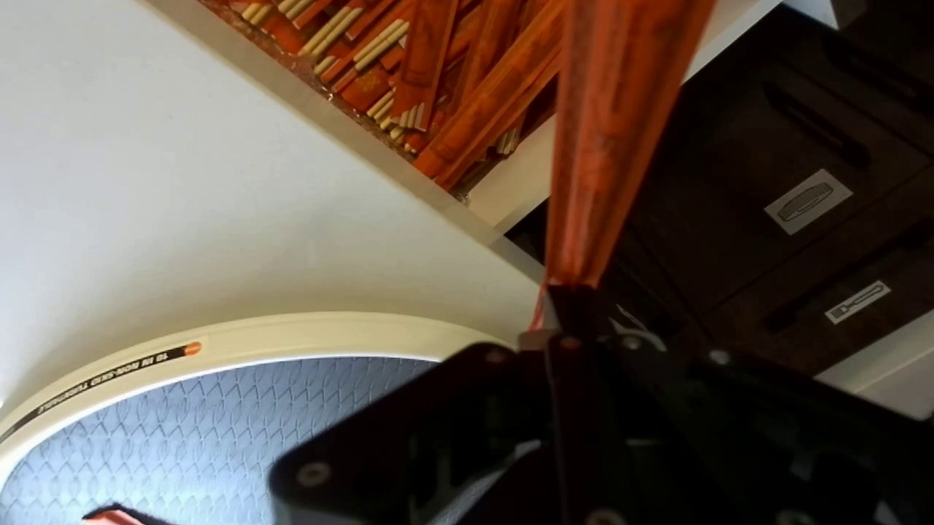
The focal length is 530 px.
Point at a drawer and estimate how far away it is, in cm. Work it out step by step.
Pixel: (851, 289)
Endpoints: (816, 242), (878, 338)
Apparent span = √((878 - 816)² + (338 - 242)²) = 114 px
Actual span ≈ 14.2 cm
Distance = focal length · actual span / apparent span = 530 · 14.2 / 114 = 66.0 cm
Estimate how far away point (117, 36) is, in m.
0.20
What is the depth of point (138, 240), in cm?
26.4
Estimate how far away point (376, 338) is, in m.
0.32
